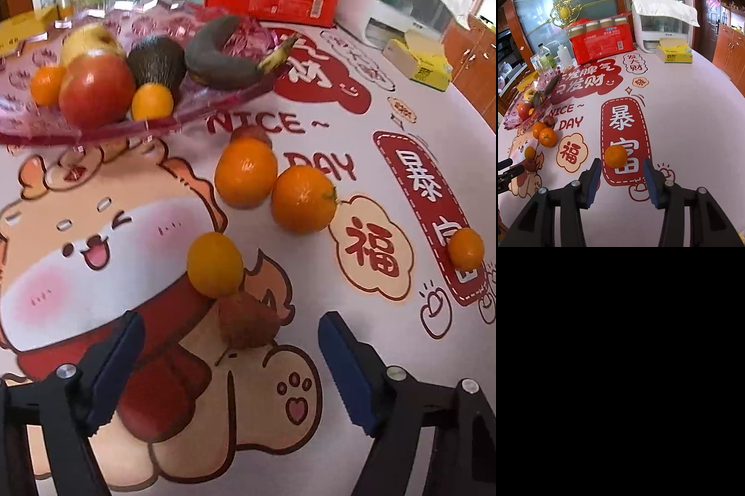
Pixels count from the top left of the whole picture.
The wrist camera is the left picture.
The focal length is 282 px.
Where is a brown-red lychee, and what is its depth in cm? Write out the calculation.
Location: (246, 321)
Edges: (218, 323), (278, 315)
Span in the image = √((278 - 218)² + (323 - 315)²) = 61 px
Physical span ≈ 3.0 cm
Distance = focal length · physical span / span in the image = 282 · 3.0 / 61 = 13.9 cm
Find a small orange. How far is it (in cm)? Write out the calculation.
Location: (214, 263)
Edges: (187, 273), (242, 258)
Span in the image = √((242 - 187)² + (273 - 258)²) = 57 px
Physical span ≈ 3.0 cm
Distance = focal length · physical span / span in the image = 282 · 3.0 / 57 = 14.8 cm
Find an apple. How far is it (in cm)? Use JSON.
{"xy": [96, 90], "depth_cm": 16.2}
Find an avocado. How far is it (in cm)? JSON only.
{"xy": [156, 62], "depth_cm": 19.4}
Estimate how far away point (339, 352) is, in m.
0.089
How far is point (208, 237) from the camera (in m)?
0.152
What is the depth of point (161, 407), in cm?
13.0
